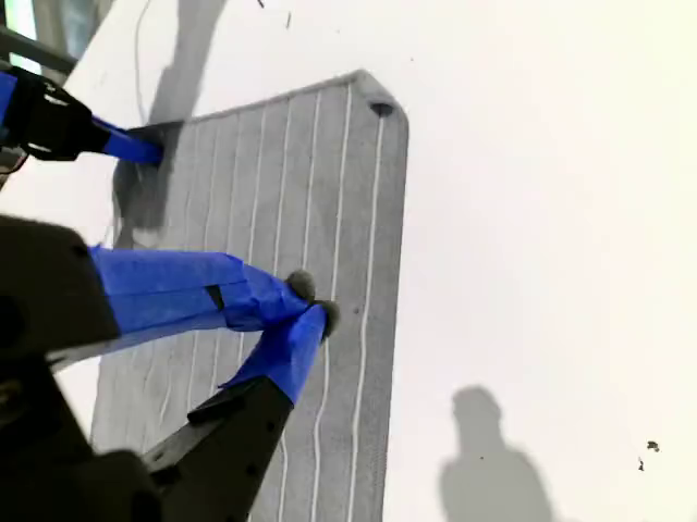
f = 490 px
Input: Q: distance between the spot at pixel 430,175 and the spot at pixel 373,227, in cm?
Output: 4.0
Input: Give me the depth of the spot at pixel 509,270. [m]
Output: 0.223
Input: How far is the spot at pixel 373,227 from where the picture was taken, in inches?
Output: 10.3
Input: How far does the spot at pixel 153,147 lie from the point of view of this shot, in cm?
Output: 41.6
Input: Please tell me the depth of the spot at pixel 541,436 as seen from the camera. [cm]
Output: 20.5
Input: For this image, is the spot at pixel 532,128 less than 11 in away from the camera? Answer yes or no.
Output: yes
